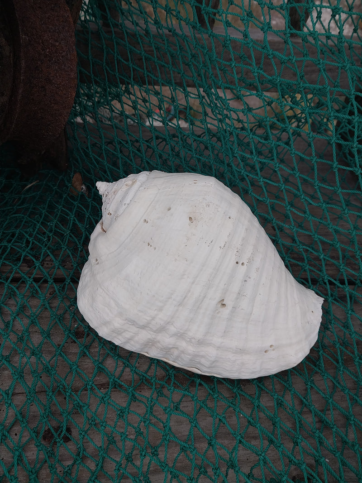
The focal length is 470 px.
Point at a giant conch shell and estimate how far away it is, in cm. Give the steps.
Location: (193, 279)
Edges: (102, 219), (305, 354)
Span in pixels = √((305 − 102)² + (354 − 219)²) = 244 px
Physical span ≈ 19.0 cm
Depth = focal length × physical span / span in pixels = 470 × 19.0 / 244 = 36.6 cm
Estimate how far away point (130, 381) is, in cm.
40.5
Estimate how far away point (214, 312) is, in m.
0.356
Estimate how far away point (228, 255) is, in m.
0.357
